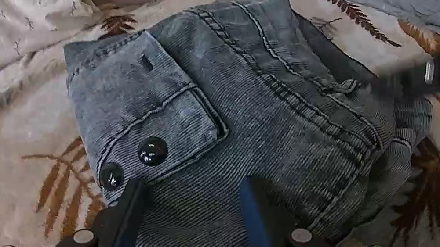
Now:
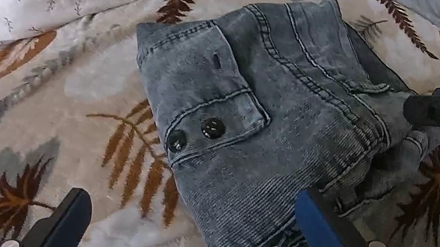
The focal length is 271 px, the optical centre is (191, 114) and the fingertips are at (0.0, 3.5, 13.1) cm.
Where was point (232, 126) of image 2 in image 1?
[176, 143]
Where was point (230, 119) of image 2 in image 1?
[173, 132]
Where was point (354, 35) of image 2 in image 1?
[308, 27]
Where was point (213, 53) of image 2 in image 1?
[141, 55]
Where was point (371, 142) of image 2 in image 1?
[363, 154]
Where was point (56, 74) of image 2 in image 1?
out of view
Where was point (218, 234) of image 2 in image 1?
out of view
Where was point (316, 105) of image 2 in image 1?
[284, 118]
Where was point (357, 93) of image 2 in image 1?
[332, 92]
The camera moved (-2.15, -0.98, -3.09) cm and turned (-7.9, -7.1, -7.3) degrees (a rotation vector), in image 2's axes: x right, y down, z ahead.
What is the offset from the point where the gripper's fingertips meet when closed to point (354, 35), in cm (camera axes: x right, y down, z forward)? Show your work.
In image 1: (308, 27)
Lens distortion: too large to triangulate
Estimated depth ≈ 24.3 cm
Right of the camera ≈ 17.5 cm
Down from the camera ≈ -8.5 cm
Offset = (right, down, depth) − fingertips = (17.5, -8.5, 24.3) − (0.0, 3.5, 13.1) = (17.5, -12.0, 11.2) cm
If I closed now, would that point be between the fingertips? no
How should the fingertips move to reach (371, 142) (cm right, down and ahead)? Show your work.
In image 1: (363, 154)
Lens distortion: too large to triangulate
Estimated depth ≈ 12.6 cm
Right of the camera ≈ 10.0 cm
Down from the camera ≈ 1.5 cm
Offset = (right, down, depth) − fingertips = (10.0, 1.5, 12.6) − (0.0, 3.5, 13.1) = (10.0, -2.0, -0.5) cm
If I closed now, would that point be between the fingertips? no
